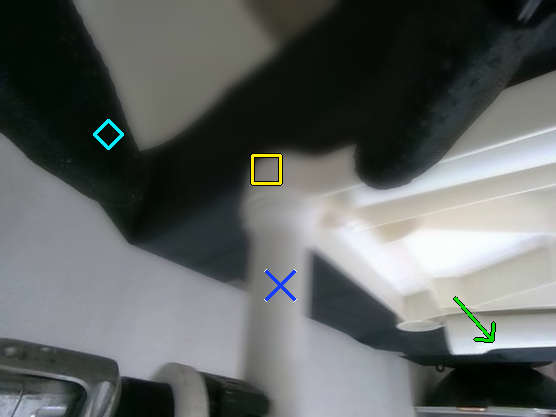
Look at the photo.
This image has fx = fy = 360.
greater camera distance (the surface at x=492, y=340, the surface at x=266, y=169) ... the surface at x=492, y=340
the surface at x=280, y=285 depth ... 21.4 centimeters
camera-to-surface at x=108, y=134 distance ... 8.1 centimeters
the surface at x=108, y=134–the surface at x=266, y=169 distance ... 16.9 centimeters
